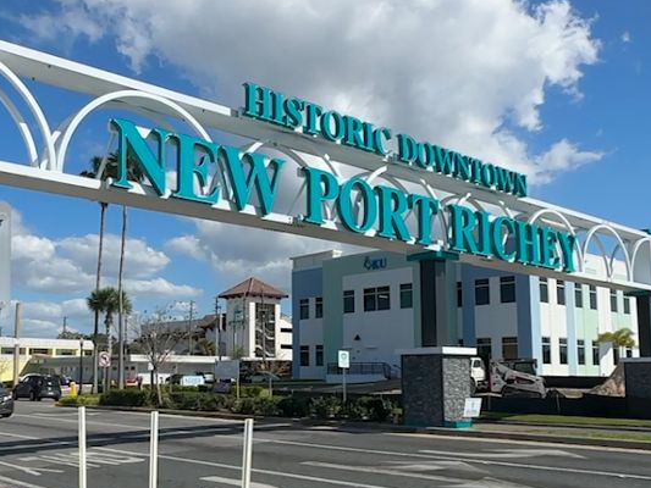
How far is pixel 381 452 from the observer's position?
1561 centimetres

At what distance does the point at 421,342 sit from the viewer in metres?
22.4

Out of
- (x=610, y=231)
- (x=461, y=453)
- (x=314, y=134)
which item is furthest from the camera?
(x=610, y=231)

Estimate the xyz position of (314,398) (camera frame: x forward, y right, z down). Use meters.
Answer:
(26.76, -0.42, 5.41)

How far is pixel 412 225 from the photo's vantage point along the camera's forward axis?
21.4m

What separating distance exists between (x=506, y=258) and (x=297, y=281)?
39.8 m

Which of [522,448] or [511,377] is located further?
[511,377]

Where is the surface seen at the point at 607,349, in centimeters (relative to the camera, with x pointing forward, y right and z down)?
(5576, 1932, 746)

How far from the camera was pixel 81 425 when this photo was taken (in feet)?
30.1

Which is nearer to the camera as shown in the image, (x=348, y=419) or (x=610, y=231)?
(x=348, y=419)

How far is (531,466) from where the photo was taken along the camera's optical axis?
13.2m

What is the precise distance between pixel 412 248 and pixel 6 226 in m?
15.4

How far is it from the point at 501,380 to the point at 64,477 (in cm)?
2253

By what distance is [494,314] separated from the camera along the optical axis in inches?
2066

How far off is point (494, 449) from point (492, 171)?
9.96 metres

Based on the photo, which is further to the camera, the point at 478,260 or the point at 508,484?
the point at 478,260

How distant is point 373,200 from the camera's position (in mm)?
19615

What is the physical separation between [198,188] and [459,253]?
30.7 feet

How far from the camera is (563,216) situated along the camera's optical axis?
86.1ft

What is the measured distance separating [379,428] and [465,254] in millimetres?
5588

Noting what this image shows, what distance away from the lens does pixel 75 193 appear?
1428 cm

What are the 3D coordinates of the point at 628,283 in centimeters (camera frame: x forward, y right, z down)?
(2871, 1058, 148)

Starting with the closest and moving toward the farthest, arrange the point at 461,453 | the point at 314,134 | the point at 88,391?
the point at 461,453 < the point at 314,134 < the point at 88,391
